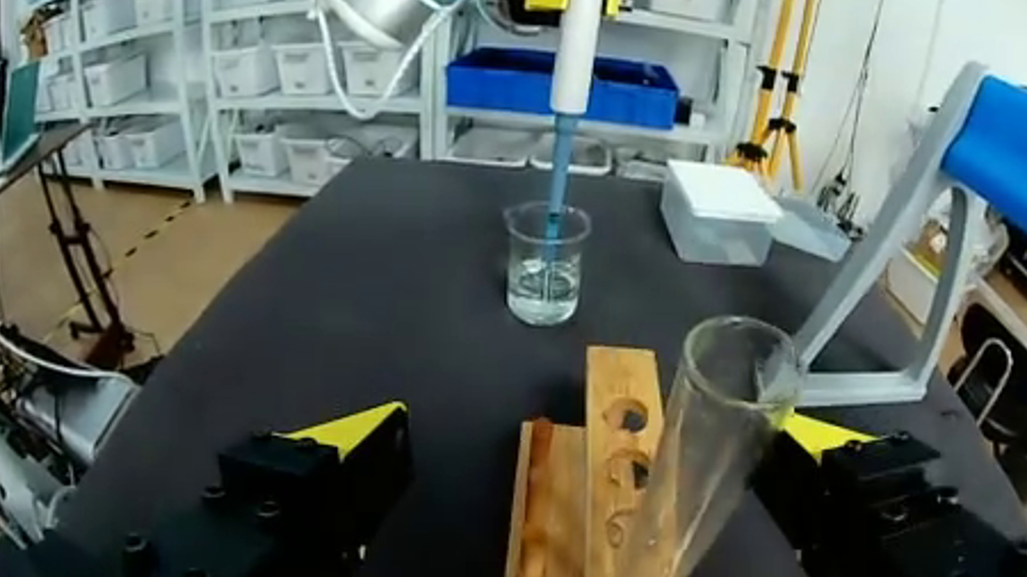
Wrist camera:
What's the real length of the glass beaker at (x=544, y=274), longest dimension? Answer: 9.4cm.
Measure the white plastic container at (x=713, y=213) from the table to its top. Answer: 6.5cm.
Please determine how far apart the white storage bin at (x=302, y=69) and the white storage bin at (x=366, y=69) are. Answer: 31.0cm.
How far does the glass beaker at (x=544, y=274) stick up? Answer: 8.0cm.
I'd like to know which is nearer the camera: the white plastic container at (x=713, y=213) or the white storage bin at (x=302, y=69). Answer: The white plastic container.
